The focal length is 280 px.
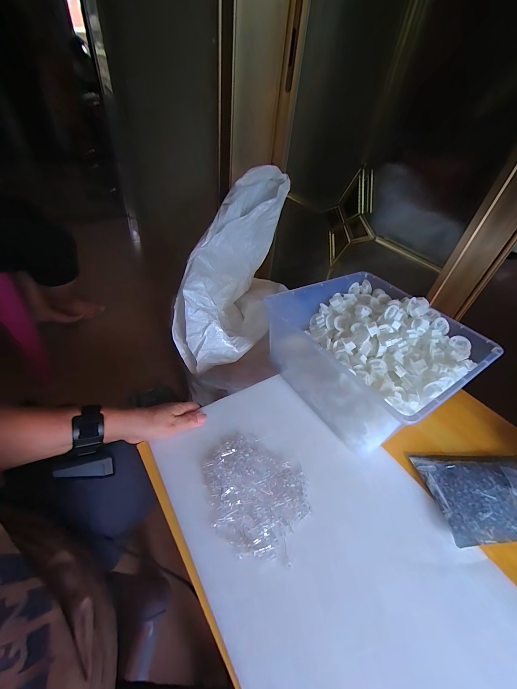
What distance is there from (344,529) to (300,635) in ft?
0.390

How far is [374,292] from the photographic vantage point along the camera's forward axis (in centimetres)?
60.3

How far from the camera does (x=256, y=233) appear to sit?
2.557 feet

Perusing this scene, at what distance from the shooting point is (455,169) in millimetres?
1136

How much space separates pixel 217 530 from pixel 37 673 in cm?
18.0

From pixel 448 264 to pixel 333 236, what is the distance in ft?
1.198

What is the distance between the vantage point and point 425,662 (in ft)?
0.933

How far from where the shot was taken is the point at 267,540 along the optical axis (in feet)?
1.137

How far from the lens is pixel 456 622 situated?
0.306 m

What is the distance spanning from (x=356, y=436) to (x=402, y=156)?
1.101 meters

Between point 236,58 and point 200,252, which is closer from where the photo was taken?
point 200,252

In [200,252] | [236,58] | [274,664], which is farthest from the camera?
[236,58]

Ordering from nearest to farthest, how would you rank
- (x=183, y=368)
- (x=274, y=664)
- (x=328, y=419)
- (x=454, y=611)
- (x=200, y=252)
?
(x=274, y=664) < (x=454, y=611) < (x=328, y=419) < (x=200, y=252) < (x=183, y=368)

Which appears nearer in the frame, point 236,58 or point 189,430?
point 189,430

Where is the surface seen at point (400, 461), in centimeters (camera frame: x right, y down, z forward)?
(22.7, 18.8, 45.2)

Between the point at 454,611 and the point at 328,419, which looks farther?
the point at 328,419

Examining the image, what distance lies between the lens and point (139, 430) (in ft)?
1.309

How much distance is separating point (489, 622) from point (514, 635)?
0.083 ft

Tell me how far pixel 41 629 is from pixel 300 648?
239mm

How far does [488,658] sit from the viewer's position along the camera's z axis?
0.288 m

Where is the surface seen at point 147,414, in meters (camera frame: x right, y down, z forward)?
(-0.159, 0.101, 0.407)

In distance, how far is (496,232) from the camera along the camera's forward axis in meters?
0.595

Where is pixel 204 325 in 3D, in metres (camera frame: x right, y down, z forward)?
(-0.116, -0.040, 0.605)
